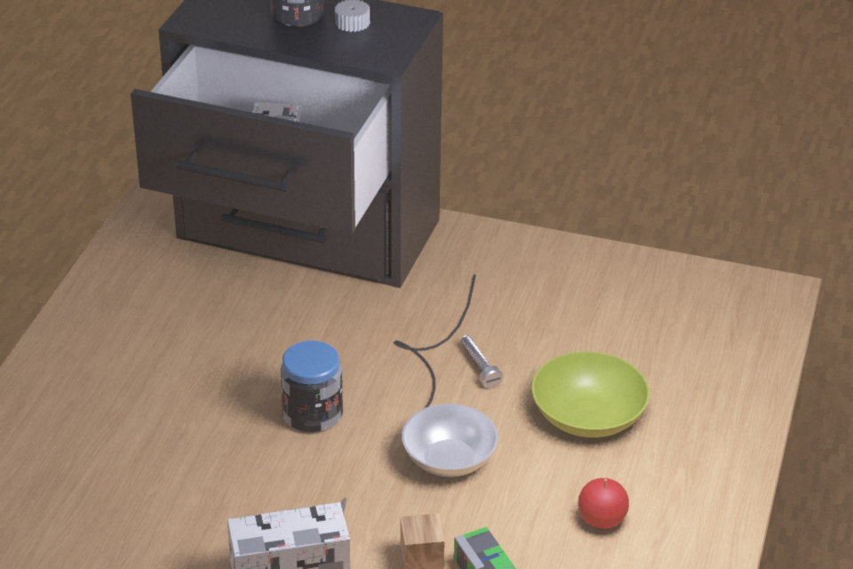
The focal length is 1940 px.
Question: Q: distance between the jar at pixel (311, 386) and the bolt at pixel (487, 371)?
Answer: 25 cm

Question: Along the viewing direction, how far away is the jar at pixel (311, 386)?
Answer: 244 cm

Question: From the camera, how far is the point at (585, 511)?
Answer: 234 cm

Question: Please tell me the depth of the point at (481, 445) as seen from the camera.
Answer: 246 cm

